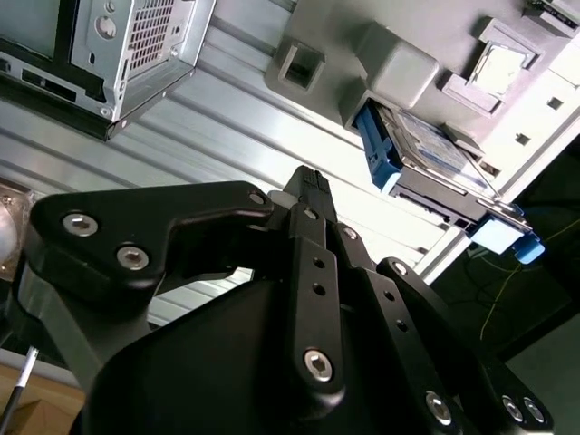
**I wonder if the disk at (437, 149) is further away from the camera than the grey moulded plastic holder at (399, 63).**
Yes.

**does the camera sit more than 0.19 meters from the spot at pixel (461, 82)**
Yes.

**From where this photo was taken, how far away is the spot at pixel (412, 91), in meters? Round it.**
Roughly 0.19 meters.

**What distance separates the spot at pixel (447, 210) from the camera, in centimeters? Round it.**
22 centimeters from the camera.

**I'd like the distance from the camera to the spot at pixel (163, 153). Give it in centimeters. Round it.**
The spot at pixel (163, 153) sits about 38 centimeters away.

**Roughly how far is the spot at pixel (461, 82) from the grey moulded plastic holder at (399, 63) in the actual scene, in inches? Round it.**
The distance is about 6 inches.

